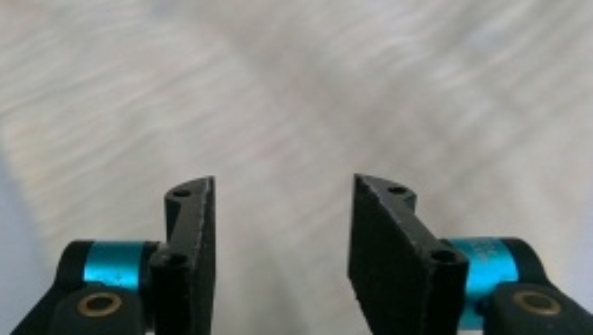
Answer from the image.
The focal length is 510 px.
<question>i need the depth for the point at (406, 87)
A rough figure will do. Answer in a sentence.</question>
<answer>The camera is separated from the point at (406, 87) by 18 centimetres.</answer>
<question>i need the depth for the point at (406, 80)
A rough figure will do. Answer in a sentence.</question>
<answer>The camera is separated from the point at (406, 80) by 19 centimetres.</answer>
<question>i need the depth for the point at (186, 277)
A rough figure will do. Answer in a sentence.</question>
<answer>The camera is separated from the point at (186, 277) by 7 centimetres.</answer>
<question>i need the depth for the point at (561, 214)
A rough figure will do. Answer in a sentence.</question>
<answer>The camera is separated from the point at (561, 214) by 16 centimetres.</answer>
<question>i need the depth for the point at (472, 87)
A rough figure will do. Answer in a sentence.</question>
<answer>The camera is separated from the point at (472, 87) by 18 centimetres.</answer>
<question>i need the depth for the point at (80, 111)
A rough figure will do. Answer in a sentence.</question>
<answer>The camera is separated from the point at (80, 111) by 18 centimetres.</answer>
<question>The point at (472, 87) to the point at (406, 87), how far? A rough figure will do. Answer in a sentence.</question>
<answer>A straight line from the point at (472, 87) to the point at (406, 87) would be 2 centimetres long.</answer>
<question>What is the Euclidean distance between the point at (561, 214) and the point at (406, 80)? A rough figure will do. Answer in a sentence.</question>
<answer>Going straight from the point at (561, 214) to the point at (406, 80) covers 6 centimetres.</answer>
